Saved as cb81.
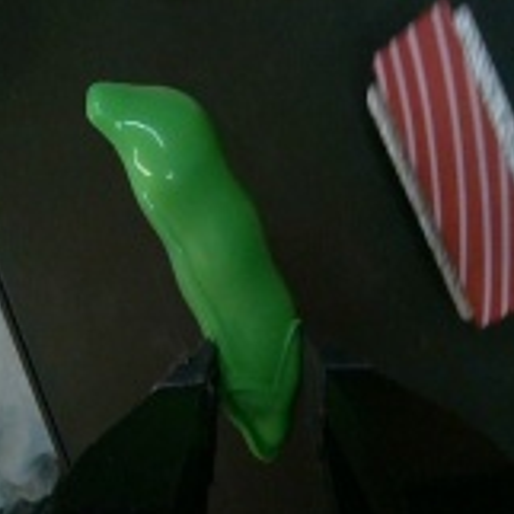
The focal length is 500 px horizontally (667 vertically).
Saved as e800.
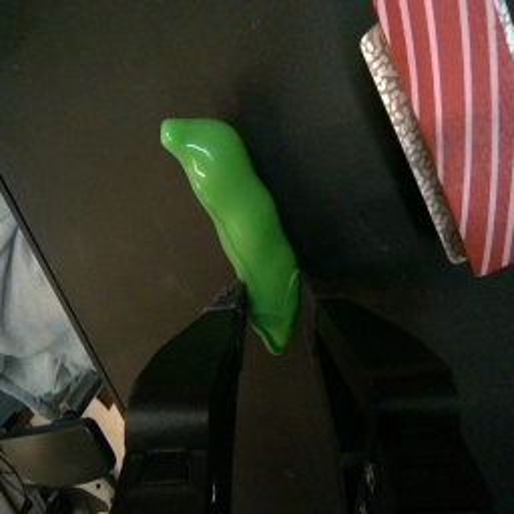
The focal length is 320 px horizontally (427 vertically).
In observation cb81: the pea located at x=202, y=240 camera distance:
0.122 metres
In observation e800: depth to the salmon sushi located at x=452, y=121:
0.094 metres
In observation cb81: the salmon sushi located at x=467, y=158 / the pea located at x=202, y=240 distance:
0.090 metres
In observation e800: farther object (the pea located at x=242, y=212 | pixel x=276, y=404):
pixel x=276, y=404
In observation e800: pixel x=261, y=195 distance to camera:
0.124 metres
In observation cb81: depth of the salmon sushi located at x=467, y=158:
0.161 metres
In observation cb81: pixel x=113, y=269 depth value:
0.238 metres
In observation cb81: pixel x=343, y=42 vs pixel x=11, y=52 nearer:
pixel x=343, y=42
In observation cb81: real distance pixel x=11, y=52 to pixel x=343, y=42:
0.160 metres
